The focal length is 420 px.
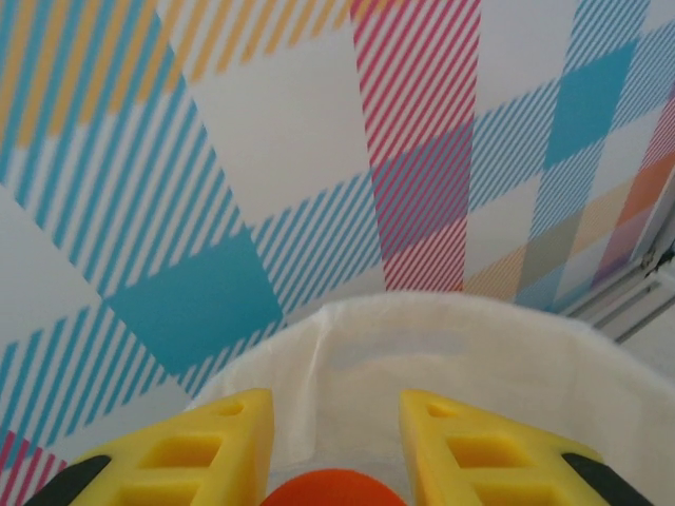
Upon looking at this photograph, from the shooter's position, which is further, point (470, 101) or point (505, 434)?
point (470, 101)

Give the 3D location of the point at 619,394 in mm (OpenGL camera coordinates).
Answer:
(132, -64, -187)

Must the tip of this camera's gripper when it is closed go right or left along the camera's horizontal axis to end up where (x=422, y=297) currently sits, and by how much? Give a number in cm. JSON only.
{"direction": "right", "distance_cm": 5.1}

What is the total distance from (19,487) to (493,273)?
424mm

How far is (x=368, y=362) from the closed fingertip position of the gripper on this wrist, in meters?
0.15

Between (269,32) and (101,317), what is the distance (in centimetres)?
17.3

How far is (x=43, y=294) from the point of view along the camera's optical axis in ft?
0.67

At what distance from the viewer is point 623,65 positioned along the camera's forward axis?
1.106ft

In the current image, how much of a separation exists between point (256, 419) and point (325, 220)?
0.658 feet

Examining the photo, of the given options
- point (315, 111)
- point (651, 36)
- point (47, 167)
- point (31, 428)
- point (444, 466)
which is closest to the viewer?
point (444, 466)

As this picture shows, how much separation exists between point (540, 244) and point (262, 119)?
35.7 cm

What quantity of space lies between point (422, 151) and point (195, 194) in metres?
0.15

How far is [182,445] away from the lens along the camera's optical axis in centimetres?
6.7

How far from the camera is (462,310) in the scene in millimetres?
229

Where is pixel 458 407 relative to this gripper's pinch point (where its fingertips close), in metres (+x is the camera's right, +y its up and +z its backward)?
(0.023, 0.006, 0.015)

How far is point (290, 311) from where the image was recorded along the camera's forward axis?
0.30 m

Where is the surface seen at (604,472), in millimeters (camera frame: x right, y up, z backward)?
(39, -31, -58)

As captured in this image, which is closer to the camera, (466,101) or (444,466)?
(444,466)

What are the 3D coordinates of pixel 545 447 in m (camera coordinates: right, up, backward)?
(0.033, -0.030, -0.064)

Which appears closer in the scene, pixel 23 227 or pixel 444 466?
pixel 444 466

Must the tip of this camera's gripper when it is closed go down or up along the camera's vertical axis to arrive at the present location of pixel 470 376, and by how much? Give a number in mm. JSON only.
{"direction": "down", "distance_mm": 35}

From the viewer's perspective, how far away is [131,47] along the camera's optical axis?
164mm

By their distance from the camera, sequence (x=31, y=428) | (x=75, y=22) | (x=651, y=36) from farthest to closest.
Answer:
(x=651, y=36) > (x=31, y=428) > (x=75, y=22)

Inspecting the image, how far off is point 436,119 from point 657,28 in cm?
22.6

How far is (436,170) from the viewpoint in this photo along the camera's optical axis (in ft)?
0.96

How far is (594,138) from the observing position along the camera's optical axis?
0.38m

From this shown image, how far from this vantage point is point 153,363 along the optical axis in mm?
264
